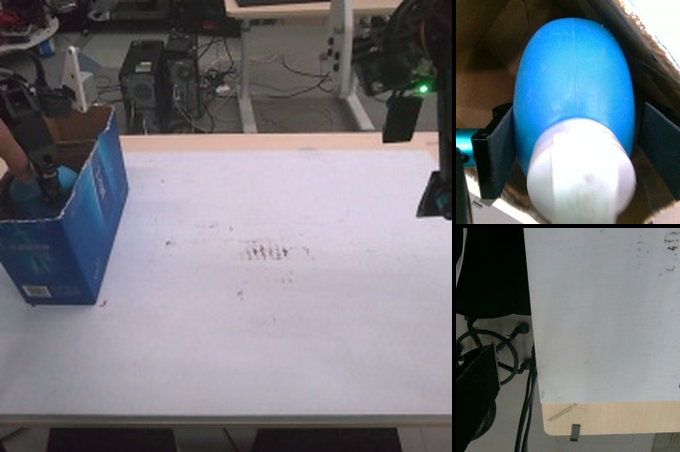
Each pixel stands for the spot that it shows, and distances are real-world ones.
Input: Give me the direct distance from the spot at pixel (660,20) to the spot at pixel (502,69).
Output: About 18.8cm.
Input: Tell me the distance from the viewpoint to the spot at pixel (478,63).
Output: About 19.1cm.
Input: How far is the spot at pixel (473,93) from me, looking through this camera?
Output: About 14.3cm.
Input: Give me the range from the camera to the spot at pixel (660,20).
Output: About 23.0cm.
